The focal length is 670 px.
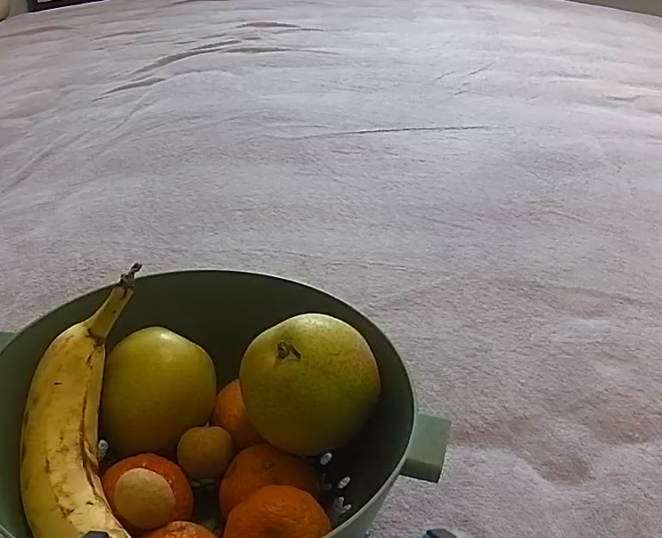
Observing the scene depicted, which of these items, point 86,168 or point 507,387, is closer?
point 507,387

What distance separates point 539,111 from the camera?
2.543 feet

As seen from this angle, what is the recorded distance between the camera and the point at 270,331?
11.17 inches

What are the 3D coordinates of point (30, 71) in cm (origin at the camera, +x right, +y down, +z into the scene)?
(-48.9, -35.0, 101.0)

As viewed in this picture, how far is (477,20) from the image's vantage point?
1.191m

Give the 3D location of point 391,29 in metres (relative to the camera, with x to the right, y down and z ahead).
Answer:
(0.110, -0.419, 1.107)

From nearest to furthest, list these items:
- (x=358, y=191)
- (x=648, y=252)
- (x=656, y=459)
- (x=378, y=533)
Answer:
(x=378, y=533), (x=656, y=459), (x=648, y=252), (x=358, y=191)

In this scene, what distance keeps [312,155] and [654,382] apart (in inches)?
15.41

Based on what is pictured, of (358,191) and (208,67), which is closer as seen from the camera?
(358,191)

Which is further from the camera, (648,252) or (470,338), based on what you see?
(648,252)

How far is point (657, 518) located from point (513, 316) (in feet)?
0.571

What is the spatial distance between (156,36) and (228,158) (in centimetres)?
60.6

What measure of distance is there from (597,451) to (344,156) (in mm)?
395

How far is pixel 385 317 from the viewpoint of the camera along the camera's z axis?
0.430 metres

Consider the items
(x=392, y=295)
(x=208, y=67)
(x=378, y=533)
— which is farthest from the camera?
(x=208, y=67)

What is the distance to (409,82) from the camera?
0.855 meters

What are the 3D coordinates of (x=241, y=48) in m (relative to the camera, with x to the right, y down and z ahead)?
(-0.132, -0.351, 1.008)

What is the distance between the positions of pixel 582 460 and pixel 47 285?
0.380 meters

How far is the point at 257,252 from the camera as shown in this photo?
0.497 meters

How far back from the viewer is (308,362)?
270 millimetres

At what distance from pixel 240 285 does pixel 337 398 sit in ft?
0.333

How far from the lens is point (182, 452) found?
0.298 metres

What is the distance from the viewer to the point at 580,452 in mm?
338
